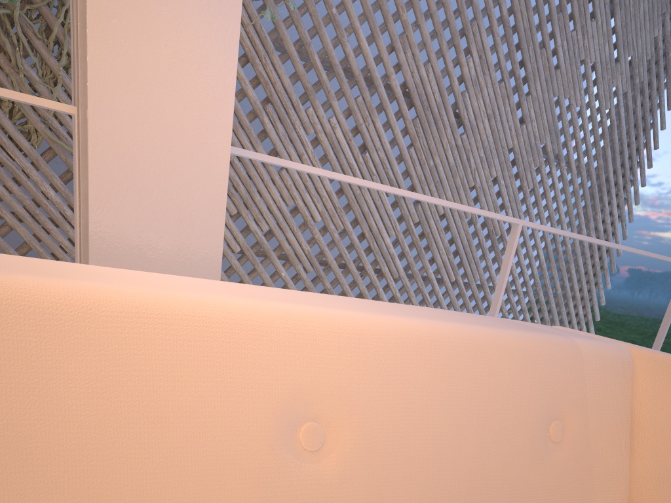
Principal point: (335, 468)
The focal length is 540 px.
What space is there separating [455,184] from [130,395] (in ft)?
9.69

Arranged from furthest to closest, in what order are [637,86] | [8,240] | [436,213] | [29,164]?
[637,86]
[8,240]
[436,213]
[29,164]

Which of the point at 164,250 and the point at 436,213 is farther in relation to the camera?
the point at 436,213

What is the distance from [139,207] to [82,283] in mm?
369

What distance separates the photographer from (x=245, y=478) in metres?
0.33

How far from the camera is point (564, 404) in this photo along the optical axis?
47cm

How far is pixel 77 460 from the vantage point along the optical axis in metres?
0.28

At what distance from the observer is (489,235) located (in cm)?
306

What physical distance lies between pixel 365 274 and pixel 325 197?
1.50ft

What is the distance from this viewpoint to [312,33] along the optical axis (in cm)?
214

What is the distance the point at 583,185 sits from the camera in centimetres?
333

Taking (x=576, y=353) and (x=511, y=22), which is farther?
(x=511, y=22)

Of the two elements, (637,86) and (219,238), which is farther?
(637,86)

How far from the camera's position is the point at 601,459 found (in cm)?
50

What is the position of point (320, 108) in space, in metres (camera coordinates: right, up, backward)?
(-0.06, 1.48, -2.22)

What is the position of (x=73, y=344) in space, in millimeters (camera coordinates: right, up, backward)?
(-136, 64, -279)

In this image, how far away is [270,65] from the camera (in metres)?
2.05

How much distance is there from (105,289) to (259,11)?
2360mm

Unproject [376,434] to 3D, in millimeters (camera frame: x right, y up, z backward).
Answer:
(29, 23, -376)

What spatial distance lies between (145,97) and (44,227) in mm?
1611

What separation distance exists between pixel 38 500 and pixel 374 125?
2646mm

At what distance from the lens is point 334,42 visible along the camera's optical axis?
7.24 ft

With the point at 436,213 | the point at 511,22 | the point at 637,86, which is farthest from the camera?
the point at 511,22
